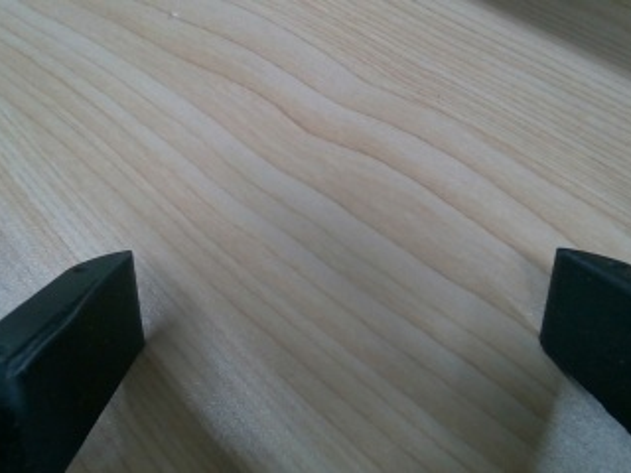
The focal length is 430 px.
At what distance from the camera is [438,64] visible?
0.137 metres

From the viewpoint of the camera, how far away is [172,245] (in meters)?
0.104

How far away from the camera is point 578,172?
11.9 centimetres

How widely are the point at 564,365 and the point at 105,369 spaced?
8.5 cm

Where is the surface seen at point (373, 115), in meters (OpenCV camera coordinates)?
(0.017, -0.036, 0.126)

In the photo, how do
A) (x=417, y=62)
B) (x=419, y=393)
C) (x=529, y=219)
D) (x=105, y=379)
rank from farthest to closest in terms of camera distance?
1. (x=417, y=62)
2. (x=529, y=219)
3. (x=419, y=393)
4. (x=105, y=379)

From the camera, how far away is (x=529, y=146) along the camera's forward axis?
123 millimetres

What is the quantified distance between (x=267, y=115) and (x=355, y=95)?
28mm

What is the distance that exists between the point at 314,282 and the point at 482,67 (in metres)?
0.090

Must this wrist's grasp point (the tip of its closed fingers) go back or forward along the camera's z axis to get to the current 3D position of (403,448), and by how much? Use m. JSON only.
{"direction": "back", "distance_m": 0.027}

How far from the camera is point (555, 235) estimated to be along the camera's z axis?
0.362 feet

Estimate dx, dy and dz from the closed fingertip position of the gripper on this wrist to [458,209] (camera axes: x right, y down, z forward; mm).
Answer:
(32, -13, 0)

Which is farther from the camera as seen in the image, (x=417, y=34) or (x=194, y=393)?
(x=417, y=34)

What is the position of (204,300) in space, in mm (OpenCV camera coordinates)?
(-26, 15, 98)

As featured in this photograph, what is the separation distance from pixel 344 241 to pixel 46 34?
0.397ft

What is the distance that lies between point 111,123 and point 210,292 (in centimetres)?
6.1

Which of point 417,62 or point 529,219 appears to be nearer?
point 529,219

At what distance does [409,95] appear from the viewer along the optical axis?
13.0cm

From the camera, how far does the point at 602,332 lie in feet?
0.240

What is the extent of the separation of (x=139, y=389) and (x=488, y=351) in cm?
7.6

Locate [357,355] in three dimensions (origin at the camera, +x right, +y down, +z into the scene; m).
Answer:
(0.009, 0.026, 0.094)

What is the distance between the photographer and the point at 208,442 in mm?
84

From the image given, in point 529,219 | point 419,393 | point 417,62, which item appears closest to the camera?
point 419,393

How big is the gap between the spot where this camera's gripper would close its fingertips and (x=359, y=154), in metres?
0.031

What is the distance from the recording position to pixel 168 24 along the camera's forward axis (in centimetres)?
14.2

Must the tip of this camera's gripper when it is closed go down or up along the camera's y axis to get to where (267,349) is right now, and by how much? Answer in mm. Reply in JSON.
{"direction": "down", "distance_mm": 18}

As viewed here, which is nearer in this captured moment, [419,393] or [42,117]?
[419,393]
